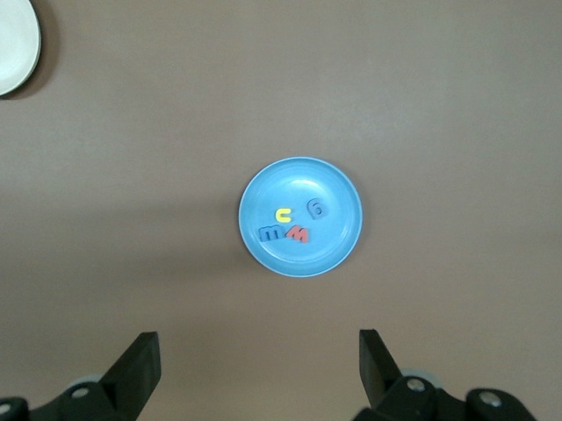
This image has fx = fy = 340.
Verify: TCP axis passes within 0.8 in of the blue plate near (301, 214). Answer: no
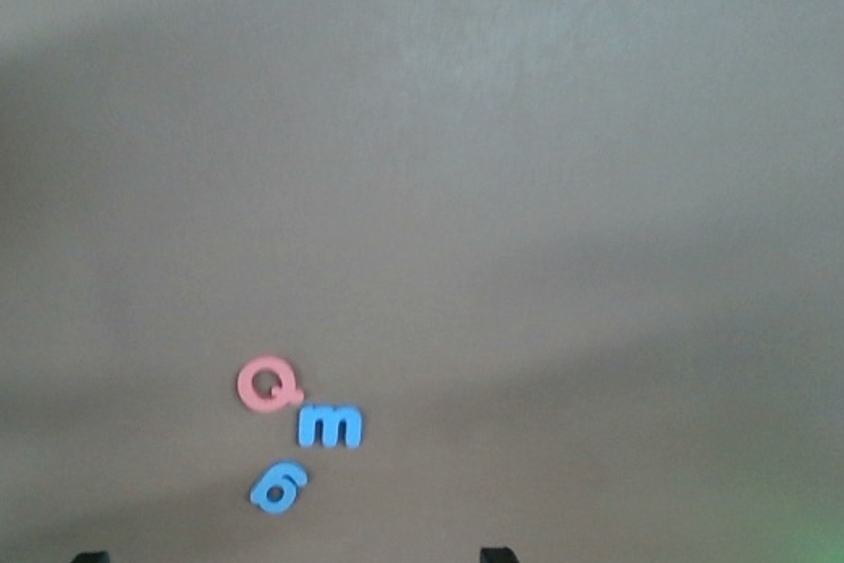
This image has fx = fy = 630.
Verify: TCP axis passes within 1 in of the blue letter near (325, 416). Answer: yes
